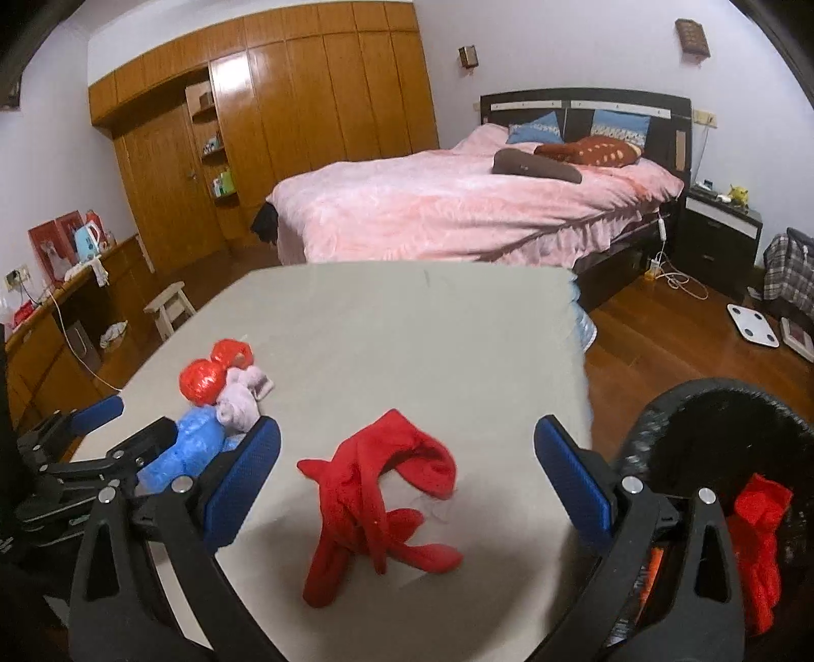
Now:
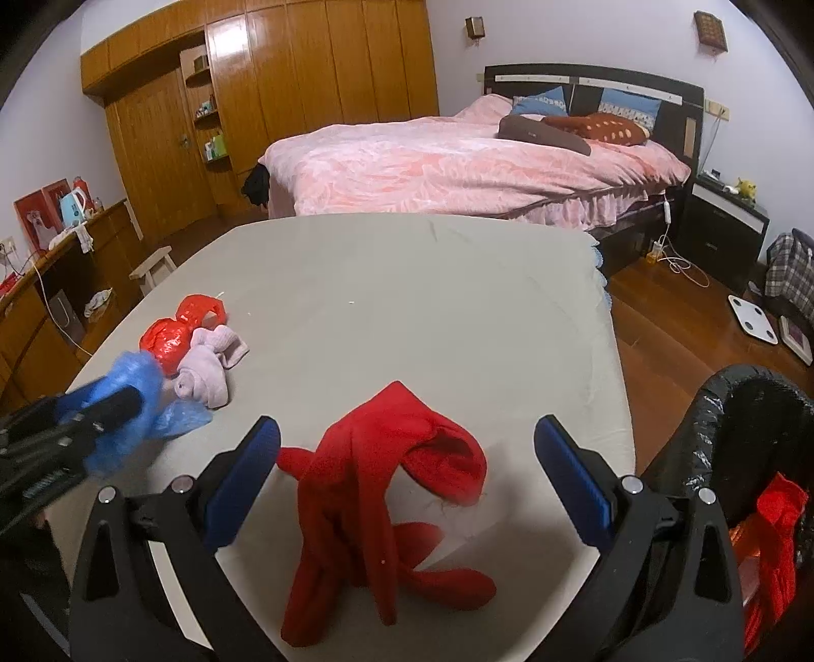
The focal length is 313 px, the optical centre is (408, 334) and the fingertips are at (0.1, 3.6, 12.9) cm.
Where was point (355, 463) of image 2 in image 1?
[359, 466]
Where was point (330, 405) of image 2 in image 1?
[342, 427]
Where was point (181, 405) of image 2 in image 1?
[222, 429]
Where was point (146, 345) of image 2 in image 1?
[185, 380]
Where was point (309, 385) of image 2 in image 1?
[326, 413]
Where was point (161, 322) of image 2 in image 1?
[198, 362]
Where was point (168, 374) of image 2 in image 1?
[208, 405]
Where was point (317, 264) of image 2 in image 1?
[329, 312]
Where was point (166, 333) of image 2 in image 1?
[203, 371]
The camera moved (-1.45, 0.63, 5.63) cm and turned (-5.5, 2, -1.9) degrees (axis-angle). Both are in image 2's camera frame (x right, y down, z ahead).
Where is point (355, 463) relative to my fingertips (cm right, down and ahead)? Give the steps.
Match in image 1: (359, 466)
Lens distortion: too large to triangulate
Depth ≈ 10.4 cm
Right of the camera ≈ -1.9 cm
Down from the camera ≈ 4.6 cm
From the fingertips = (right, down, depth) - fingertips = (-1.9, 4.6, 10.4) - (0.1, 3.6, 12.9) = (-2.0, 1.0, -2.5) cm
If I closed now, would that point be between the fingertips? maybe
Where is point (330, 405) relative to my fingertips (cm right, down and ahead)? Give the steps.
Match in image 1: (342, 427)
Lens distortion: too large to triangulate
Depth ≈ 17.9 cm
Right of the camera ≈ -4.6 cm
Down from the camera ≈ 4.2 cm
From the fingertips = (right, down, depth) - fingertips = (-4.6, 4.2, 17.9) - (0.1, 3.6, 12.9) = (-4.7, 0.6, 5.0) cm
If I closed now, would that point be between the fingertips? no
